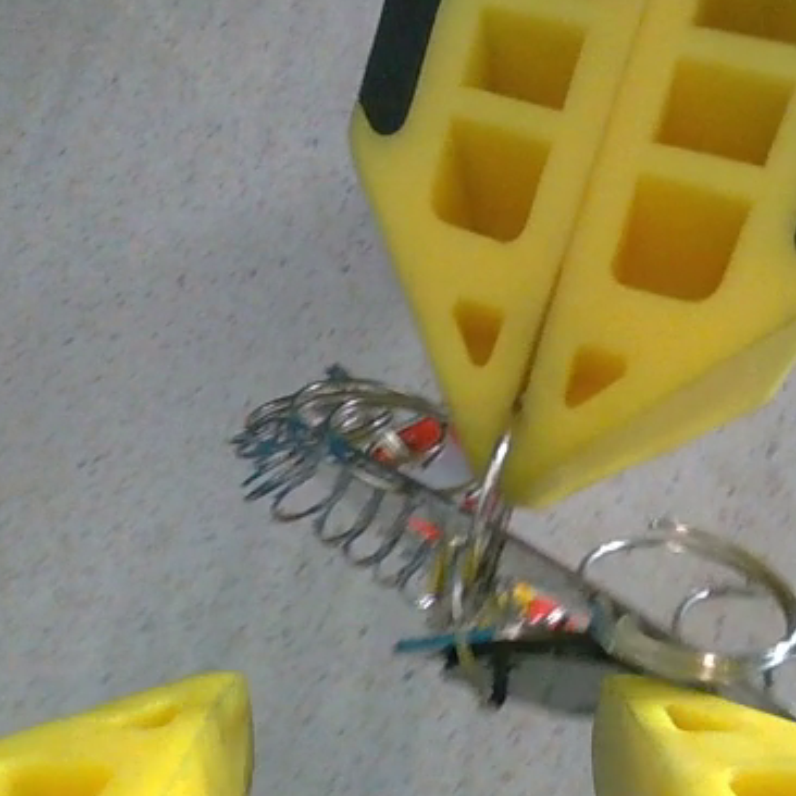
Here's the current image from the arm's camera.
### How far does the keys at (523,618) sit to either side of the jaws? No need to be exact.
Right by 1 cm.

